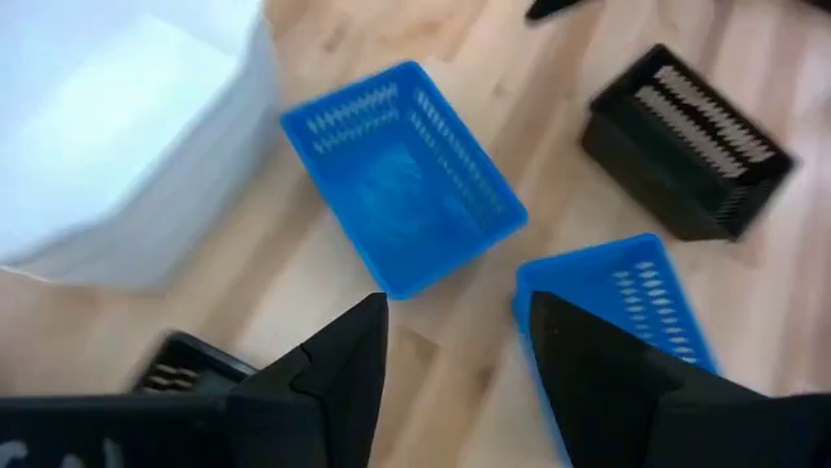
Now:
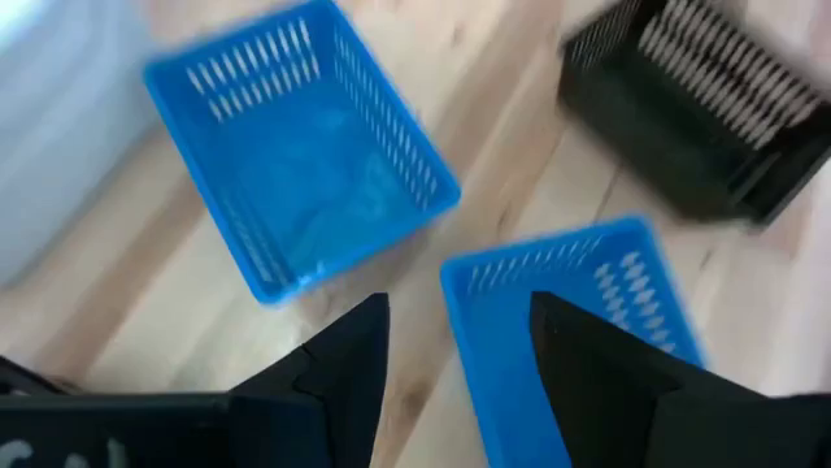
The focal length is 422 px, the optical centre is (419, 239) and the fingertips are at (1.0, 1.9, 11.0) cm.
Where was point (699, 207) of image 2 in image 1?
[688, 226]
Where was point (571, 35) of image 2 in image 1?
[596, 98]
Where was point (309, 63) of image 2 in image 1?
[392, 111]
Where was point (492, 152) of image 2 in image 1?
[532, 184]
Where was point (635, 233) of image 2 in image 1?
[650, 246]
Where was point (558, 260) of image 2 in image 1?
[592, 267]
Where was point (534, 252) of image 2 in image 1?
[574, 260]
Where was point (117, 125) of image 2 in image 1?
[249, 157]
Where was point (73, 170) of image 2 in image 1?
[216, 194]
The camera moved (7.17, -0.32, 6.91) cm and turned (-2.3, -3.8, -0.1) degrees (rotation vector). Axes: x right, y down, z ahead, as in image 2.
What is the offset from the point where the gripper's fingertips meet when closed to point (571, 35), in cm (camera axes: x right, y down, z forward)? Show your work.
Match in image 1: (596, 98)
Lens distortion: small
With the camera's turn undone = (596, 98) rotated by (2.3, 3.8, 0.1) degrees = (633, 74)
Shift in x = 633 - 571 = 62 px
Pixels from centre = 633 - 419 = 214 px
Depth = (focal length * move right - pixels from centre * move ahead) / shift = (422 * 7.17 - 214 * 6.91) / 62 = (3025.74 - 1478.74) / 62 = 1547 / 62 = 25.0 cm
Right of the camera = (x - centre x) * depth / focal length = (571 - 419) * 25.0 / 422 = 9.0 cm
Down from the camera = (y - centre y) * depth / focal length = (35 - 239) * 25.0 / 422 = -12.1 cm
Offset = (right, down, depth) - fingertips = (9.0, -12.1, 25.0) - (1.0, 1.9, 11.0) = (8.0, -14.0, 14.0) cm
Between the fingers? no
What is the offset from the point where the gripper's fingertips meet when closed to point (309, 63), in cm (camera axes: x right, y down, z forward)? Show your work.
Match in image 1: (392, 111)
Lens distortion: small
With the camera's turn undone = (392, 111) rotated by (2.3, 3.8, 0.1) degrees = (420, 93)
Shift in x = 420 - 309 = 111 px
Pixels from centre = 420 - 419 = 1 px
Depth = (focal length * move right - pixels from centre * move ahead) / shift = (422 * 7.17 - 1 * 6.91) / 111 = (3025.74 - 6.91) / 111 = 3018.83 / 111 = 27.2 cm
Right of the camera = (x - centre x) * depth / focal length = (309 - 419) * 27.2 / 422 = -7.1 cm
Down from the camera = (y - centre y) * depth / focal length = (63 - 239) * 27.2 / 422 = -11.3 cm
Offset = (right, down, depth) - fingertips = (-7.1, -11.3, 27.2) - (1.0, 1.9, 11.0) = (-8.1, -13.2, 16.2) cm
Between the fingers? no
